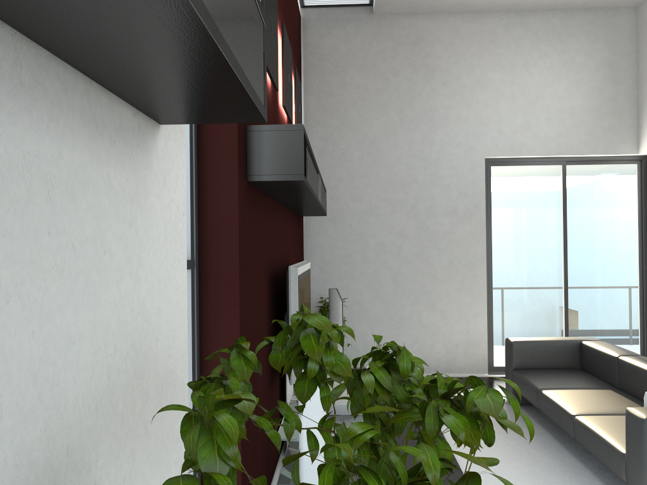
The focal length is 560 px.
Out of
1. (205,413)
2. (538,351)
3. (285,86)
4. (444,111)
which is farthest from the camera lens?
(444,111)

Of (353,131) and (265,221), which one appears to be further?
(353,131)

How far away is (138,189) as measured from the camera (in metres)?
1.42

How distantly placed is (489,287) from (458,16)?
338 cm

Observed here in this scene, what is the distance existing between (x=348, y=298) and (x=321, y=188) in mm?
2039

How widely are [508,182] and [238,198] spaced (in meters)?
5.08

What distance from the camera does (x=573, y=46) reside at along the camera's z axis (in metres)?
6.87

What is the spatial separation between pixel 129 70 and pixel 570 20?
7115 mm

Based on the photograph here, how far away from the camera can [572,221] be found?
6.98m

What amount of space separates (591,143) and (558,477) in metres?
4.44

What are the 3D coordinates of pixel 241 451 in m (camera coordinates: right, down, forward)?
(-0.40, 1.03, 2.74)

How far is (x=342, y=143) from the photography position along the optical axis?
22.9ft

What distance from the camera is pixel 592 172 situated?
6.97 metres

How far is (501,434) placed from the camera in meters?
4.77

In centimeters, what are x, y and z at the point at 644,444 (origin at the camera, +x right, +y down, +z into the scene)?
(178, 112, 310)

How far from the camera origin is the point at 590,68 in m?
6.86

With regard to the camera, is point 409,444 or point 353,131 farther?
point 353,131

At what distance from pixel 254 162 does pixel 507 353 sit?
383cm

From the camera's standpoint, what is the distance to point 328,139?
6.98 meters

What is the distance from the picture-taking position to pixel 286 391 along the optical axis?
14.1 feet

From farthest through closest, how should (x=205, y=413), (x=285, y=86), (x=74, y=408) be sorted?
(x=285, y=86) > (x=74, y=408) > (x=205, y=413)

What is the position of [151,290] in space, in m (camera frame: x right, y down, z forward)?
(-0.46, 0.13, 1.51)

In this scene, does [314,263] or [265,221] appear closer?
[265,221]
